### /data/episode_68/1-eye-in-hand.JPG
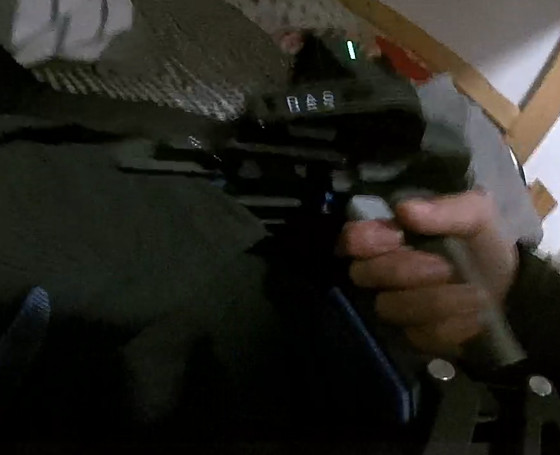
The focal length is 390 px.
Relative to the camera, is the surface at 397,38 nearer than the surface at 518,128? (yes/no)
No.

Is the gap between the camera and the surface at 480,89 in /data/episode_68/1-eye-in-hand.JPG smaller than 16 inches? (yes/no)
No.

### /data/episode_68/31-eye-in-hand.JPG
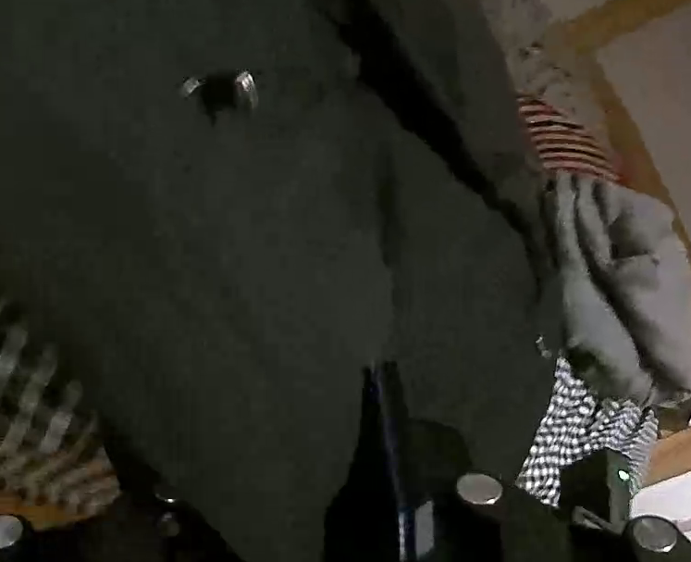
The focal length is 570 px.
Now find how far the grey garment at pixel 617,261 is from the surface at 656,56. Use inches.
48.4

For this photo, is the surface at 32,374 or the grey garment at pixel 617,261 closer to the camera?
surface at 32,374

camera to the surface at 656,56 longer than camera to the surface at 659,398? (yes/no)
Yes.

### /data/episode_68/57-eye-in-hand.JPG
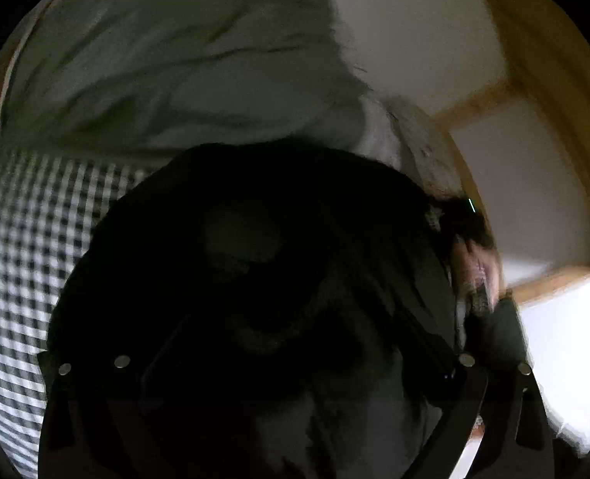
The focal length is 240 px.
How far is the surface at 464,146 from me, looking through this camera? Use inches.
40.5

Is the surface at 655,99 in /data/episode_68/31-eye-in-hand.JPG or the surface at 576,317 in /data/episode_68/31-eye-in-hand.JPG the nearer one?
surface at 576,317 in /data/episode_68/31-eye-in-hand.JPG

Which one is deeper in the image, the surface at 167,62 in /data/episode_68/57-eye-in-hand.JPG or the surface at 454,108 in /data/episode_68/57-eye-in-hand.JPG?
surface at 454,108 in /data/episode_68/57-eye-in-hand.JPG

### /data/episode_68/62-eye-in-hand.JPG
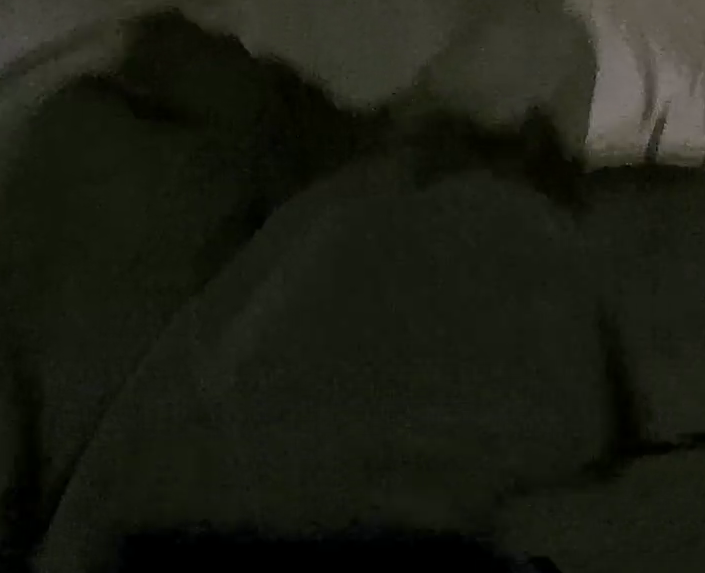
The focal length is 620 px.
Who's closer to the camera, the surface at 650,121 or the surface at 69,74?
surface at 69,74

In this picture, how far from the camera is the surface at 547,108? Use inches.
17.4

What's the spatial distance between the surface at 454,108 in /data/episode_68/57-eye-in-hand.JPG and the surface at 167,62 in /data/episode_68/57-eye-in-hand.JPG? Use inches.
60.8

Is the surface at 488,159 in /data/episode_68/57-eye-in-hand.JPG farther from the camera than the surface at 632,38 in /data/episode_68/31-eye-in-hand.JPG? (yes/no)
No.

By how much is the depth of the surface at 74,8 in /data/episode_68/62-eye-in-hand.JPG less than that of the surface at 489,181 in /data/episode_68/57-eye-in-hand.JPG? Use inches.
21.4

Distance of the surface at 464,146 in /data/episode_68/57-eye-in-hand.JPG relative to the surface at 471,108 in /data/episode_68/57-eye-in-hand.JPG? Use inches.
11.1

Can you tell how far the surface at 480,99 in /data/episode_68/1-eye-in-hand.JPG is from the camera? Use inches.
40.3

